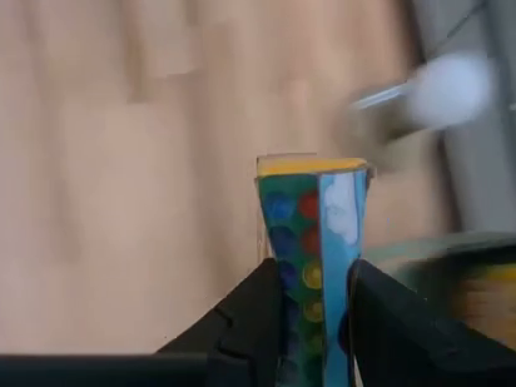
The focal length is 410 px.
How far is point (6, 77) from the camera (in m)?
0.356
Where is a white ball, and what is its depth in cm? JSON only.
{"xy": [450, 95], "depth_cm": 32.0}
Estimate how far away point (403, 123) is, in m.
0.399
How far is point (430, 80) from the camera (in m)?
0.325
